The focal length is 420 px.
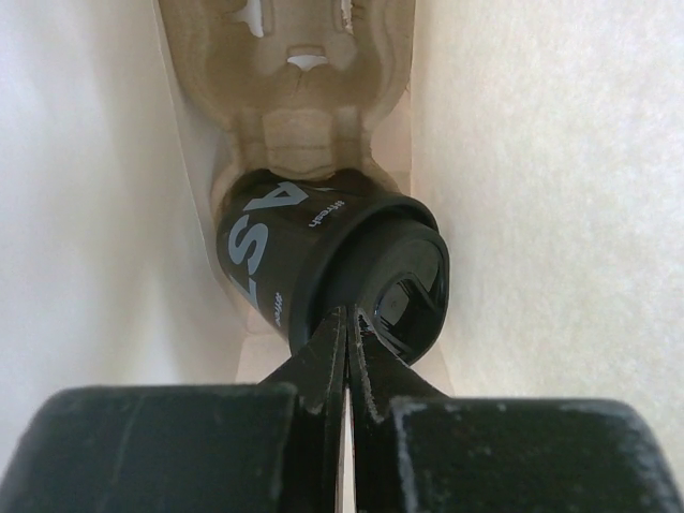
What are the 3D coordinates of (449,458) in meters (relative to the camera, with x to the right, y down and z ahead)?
(0.008, 0.015, 0.030)

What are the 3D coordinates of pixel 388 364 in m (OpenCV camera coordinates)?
(0.010, 0.023, 0.091)

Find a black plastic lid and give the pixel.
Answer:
(311, 268)

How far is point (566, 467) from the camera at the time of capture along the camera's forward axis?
0.097ft

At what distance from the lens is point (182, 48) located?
0.230 metres

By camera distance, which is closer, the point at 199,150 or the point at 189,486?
the point at 189,486

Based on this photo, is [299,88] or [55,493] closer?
[55,493]

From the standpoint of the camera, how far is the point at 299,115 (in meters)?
0.257

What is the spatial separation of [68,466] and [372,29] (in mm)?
276

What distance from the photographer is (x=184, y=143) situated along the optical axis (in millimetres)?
250

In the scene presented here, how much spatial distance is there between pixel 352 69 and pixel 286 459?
10.50 inches

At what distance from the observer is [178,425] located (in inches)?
1.27

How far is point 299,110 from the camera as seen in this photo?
0.842 feet

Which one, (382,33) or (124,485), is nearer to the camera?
(124,485)

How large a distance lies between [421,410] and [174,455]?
0.74 inches

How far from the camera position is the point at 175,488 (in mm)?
29

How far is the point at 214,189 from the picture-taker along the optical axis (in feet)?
0.885
